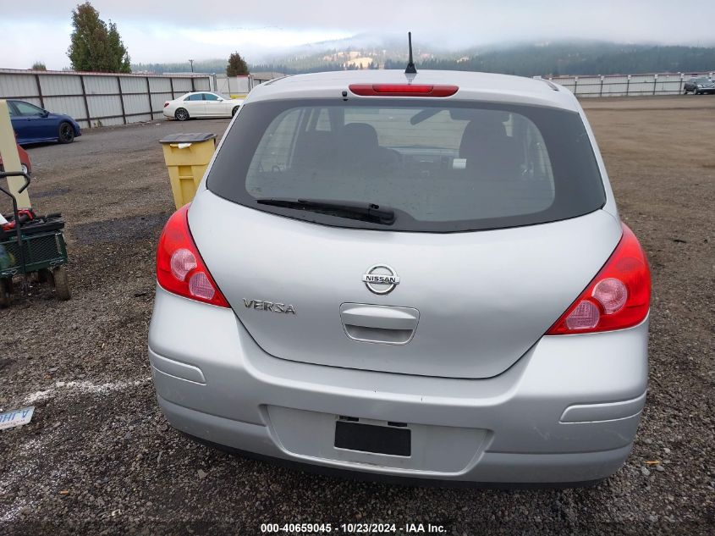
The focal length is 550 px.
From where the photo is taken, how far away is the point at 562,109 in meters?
2.09

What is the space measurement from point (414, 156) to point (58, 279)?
136 inches

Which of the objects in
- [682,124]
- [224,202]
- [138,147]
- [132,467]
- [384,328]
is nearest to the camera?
[384,328]

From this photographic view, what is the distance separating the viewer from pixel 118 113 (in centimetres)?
2784

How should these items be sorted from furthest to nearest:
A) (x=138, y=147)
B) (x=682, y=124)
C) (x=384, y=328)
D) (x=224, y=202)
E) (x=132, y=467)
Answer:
(x=682, y=124) > (x=138, y=147) > (x=132, y=467) > (x=224, y=202) > (x=384, y=328)

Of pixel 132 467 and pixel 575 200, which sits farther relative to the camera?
pixel 132 467

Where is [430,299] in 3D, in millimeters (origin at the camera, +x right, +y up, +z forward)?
(226, -97, 1698)

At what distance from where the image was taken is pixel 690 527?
2109 millimetres

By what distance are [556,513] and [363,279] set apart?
1335mm

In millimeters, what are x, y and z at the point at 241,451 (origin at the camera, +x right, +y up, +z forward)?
(-418, -662, 1974)

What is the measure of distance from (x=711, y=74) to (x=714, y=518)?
211ft

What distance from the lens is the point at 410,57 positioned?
284cm

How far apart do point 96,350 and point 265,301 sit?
2289 mm

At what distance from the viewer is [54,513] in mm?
2213

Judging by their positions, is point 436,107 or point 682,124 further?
point 682,124

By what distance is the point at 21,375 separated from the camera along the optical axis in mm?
3307

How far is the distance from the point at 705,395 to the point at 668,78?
59.1m

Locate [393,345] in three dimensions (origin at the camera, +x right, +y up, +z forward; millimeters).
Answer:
(117, -247, 1756)

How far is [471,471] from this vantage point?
177 cm

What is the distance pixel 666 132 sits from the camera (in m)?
18.3

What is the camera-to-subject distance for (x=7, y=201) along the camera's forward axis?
28.9ft

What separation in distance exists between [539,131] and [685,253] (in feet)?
14.1

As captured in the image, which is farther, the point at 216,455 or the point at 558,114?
the point at 216,455
